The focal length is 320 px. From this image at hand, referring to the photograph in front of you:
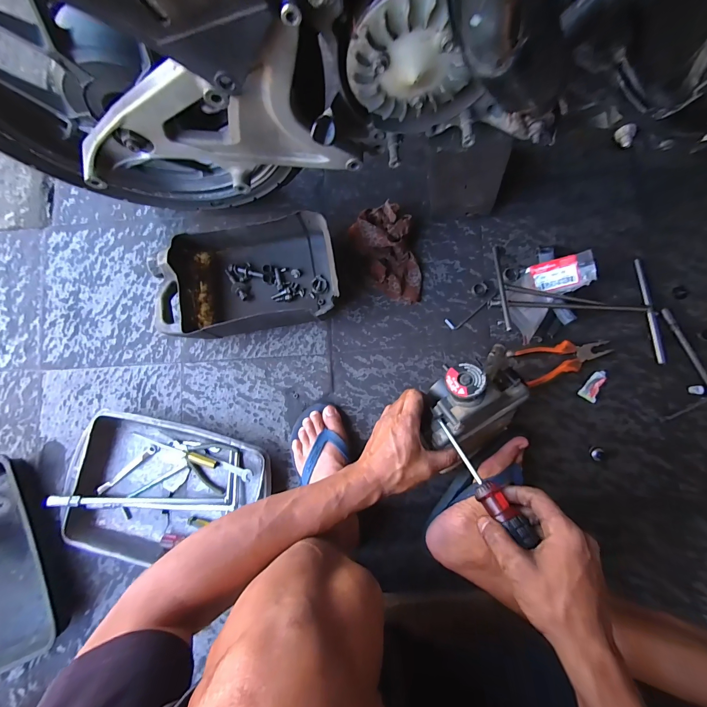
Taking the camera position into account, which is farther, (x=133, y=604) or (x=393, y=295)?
(x=393, y=295)

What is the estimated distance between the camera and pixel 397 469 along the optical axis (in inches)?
14.81

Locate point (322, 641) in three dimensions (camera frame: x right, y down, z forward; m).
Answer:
(-0.017, 0.163, 0.183)

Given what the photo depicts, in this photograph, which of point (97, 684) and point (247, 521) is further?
point (247, 521)

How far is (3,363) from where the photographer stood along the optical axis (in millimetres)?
653

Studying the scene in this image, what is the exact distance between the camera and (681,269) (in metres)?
0.593

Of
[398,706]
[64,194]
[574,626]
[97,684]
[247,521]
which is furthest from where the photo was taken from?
[64,194]

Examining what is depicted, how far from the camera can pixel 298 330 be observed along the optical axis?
0.628 meters

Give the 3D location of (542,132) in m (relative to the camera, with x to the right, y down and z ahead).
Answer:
(0.226, -0.265, 0.388)

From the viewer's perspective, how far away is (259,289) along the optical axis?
0.630m

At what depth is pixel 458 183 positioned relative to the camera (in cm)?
51.7

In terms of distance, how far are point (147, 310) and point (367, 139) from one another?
52.1 centimetres

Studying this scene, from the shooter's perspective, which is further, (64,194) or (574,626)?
(64,194)

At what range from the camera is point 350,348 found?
620 millimetres

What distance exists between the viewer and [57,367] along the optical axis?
64.7 centimetres

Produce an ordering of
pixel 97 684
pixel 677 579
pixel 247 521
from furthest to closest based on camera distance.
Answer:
pixel 677 579 → pixel 247 521 → pixel 97 684

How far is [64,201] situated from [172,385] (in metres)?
0.451

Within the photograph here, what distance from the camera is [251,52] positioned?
27.5cm

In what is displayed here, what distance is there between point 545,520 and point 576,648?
0.297 feet

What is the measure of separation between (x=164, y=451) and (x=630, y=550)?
846 mm

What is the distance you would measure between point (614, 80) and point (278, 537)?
548mm

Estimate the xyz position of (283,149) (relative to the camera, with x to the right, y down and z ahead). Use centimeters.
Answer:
(-9.1, -26.5, 42.3)

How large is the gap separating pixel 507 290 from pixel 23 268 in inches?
37.79
